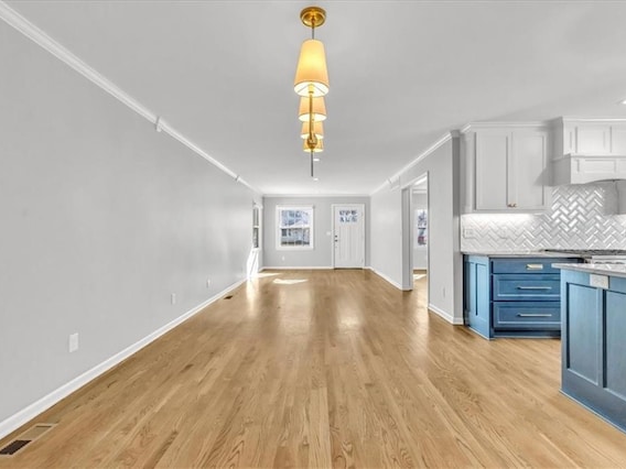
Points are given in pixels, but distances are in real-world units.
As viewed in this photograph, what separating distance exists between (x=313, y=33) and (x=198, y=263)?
370 cm

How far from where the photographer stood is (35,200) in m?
2.11

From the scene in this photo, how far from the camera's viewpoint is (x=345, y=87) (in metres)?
2.95

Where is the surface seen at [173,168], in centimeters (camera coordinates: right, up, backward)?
(-170, 80, -413)

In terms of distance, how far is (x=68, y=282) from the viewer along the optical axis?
2.38 metres

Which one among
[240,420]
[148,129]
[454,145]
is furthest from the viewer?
[454,145]

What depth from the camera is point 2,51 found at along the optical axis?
190cm

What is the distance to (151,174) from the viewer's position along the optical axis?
3.59 m

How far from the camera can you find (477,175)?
158 inches

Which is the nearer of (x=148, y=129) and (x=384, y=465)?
(x=384, y=465)

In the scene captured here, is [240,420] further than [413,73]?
No

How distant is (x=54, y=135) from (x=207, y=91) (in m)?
1.25

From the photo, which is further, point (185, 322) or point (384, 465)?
point (185, 322)

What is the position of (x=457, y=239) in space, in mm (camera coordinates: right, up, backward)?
(1794, -60, -4226)

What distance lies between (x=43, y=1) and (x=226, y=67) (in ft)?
3.62

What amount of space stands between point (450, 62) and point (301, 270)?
8209 millimetres

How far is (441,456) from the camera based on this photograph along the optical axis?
1719 mm

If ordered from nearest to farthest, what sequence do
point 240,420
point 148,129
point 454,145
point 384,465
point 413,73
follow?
1. point 384,465
2. point 240,420
3. point 413,73
4. point 148,129
5. point 454,145

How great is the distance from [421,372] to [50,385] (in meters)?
2.65

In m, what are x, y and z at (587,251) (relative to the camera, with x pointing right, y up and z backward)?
(3.18, -0.20, -3.96)

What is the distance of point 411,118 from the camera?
12.3ft

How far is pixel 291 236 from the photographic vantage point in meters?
10.6

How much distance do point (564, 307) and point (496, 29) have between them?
193 centimetres
